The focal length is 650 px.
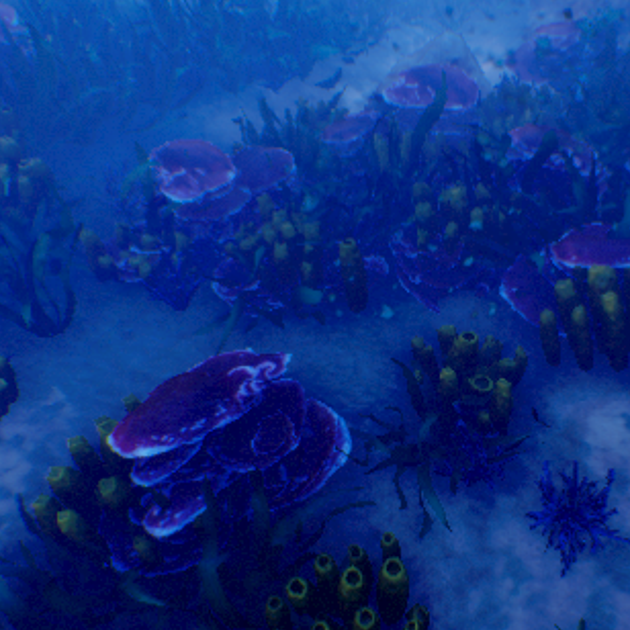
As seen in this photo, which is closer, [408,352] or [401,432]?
[401,432]

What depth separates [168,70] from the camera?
9.70 metres

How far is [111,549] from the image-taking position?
4.36 meters

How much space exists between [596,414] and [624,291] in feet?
3.92

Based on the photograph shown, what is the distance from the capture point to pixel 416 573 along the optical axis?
4.07 m

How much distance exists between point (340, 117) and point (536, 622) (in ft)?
22.3

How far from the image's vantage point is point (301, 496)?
4.32 metres

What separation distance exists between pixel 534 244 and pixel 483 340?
4.12ft

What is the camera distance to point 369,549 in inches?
168

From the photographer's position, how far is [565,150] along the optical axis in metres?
6.45

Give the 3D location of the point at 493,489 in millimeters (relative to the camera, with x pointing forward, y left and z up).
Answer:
(4420, -1280, -1251)

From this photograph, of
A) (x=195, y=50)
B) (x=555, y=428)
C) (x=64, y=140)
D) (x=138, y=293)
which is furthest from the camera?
(x=195, y=50)

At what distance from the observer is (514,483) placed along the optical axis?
442 centimetres

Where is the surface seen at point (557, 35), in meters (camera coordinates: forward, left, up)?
(9.54, -3.53, 3.97)

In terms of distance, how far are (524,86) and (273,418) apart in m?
6.32

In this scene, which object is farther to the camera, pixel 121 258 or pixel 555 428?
pixel 121 258

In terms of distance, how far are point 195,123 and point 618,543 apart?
25.4 ft

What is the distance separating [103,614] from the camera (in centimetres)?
388

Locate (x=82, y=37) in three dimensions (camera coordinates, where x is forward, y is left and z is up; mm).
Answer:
(10050, 2938, 3582)

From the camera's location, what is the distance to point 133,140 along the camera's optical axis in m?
9.27

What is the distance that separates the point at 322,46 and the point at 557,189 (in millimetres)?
5458

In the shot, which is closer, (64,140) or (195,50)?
(64,140)

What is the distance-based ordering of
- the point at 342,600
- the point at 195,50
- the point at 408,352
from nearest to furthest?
1. the point at 342,600
2. the point at 408,352
3. the point at 195,50
